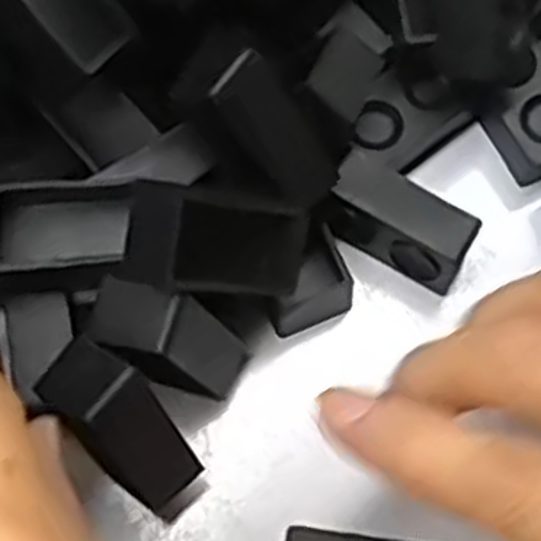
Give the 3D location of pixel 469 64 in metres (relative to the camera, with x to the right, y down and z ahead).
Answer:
(0.054, -0.056, 0.269)

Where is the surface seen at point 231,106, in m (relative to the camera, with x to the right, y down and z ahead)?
(-0.009, -0.038, 0.231)

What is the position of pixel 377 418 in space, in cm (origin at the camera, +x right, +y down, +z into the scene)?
(2.1, 2.9, 18.7)

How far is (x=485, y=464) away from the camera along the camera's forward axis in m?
0.173

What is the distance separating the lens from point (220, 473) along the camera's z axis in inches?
9.99

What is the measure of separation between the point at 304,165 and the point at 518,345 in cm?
8.0

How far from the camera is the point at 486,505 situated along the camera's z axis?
0.171m

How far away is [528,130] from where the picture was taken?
0.900 feet

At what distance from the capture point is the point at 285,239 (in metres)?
0.237

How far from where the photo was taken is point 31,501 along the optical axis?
147mm

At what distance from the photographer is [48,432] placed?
8.41 inches

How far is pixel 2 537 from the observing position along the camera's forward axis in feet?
0.447

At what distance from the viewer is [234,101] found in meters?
0.232

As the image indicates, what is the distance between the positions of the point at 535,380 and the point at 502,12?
121mm
